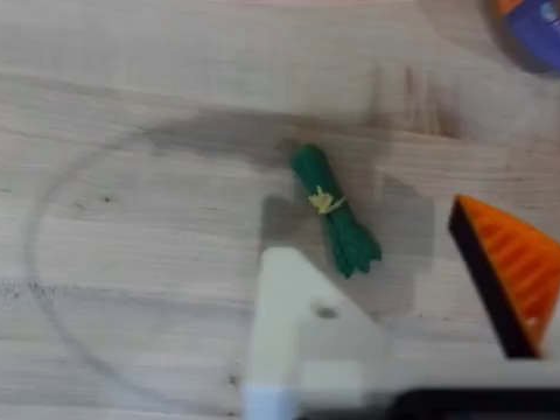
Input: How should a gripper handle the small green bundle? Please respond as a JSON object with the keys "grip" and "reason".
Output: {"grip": "Close gently across the middle of the bundle", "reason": "It is small and narrow, and a light grip avoids crushing it or disturbing its tie"}
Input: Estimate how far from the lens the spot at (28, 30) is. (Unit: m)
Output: Close to 0.310 metres.
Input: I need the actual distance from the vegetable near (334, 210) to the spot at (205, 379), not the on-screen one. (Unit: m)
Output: I get 0.157 metres.
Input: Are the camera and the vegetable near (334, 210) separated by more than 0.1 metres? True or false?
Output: True
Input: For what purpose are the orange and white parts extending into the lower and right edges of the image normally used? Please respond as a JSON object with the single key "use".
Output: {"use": "Gripping and holding objects"}
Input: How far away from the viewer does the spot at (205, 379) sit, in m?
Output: It's roughly 0.318 metres from the lens.
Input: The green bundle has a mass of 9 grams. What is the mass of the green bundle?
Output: The green bundle has a mass of 9 grams.
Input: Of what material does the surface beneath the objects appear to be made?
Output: The surface appears to be made of wood.
